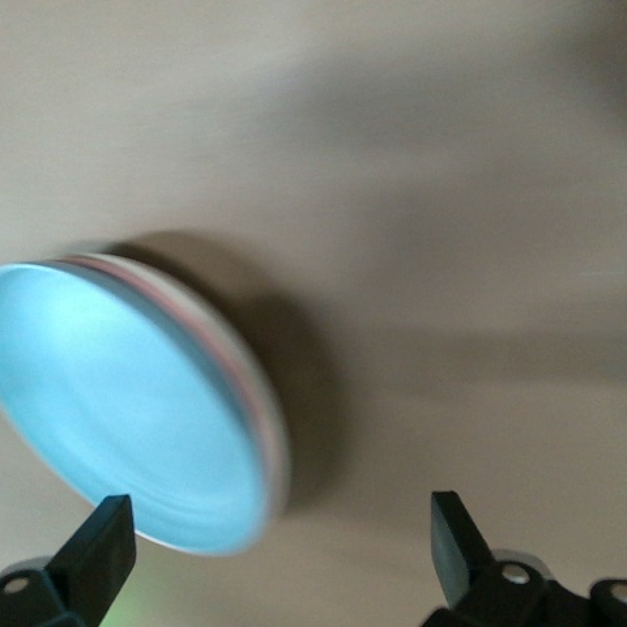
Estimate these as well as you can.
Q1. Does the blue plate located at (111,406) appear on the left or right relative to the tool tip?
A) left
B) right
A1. A

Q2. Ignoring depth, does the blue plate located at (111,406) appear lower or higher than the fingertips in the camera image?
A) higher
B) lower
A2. A

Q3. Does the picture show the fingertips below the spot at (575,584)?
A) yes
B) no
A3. B

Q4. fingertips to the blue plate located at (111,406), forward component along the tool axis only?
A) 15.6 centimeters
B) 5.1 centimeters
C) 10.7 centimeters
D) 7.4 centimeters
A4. A

